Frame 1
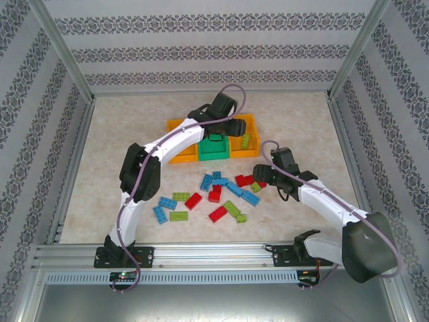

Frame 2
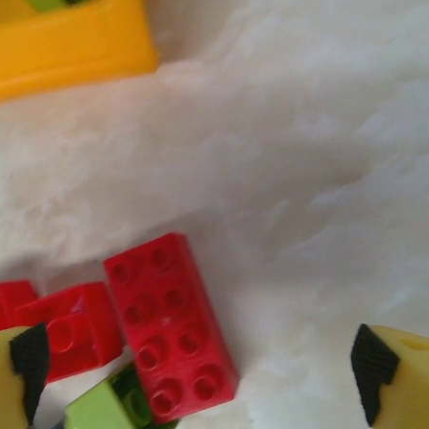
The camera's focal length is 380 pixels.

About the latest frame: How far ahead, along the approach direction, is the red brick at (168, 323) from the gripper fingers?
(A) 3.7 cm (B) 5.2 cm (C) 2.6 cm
(A) 3.7 cm
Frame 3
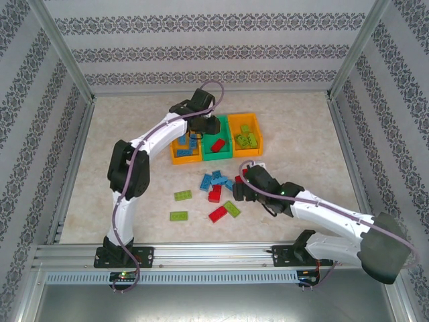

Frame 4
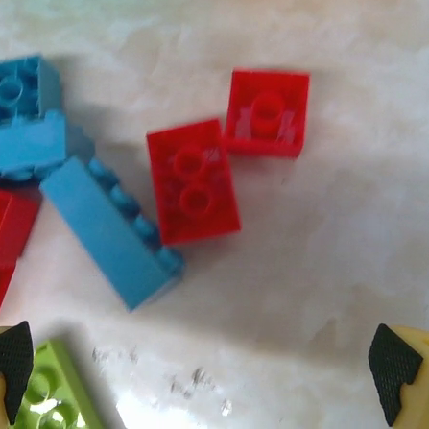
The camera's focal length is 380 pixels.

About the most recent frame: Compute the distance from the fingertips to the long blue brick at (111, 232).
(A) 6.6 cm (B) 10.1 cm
(A) 6.6 cm
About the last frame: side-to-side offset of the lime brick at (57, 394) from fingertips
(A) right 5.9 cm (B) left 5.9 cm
(B) left 5.9 cm
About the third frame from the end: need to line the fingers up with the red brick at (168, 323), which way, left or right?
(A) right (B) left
(B) left
